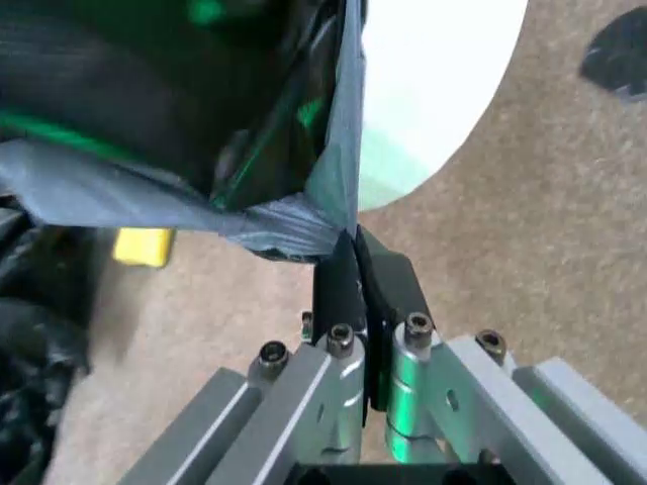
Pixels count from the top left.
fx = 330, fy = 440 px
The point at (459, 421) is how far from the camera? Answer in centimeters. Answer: It's roughly 7 cm from the lens.
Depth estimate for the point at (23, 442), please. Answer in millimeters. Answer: Somewhere near 536 mm.
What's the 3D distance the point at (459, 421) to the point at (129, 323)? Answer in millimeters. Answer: I'd say 575 mm.
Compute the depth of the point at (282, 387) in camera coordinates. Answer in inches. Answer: It's 3 in away.
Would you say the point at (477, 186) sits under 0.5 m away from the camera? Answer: yes
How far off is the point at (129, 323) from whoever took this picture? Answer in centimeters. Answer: 53 cm.
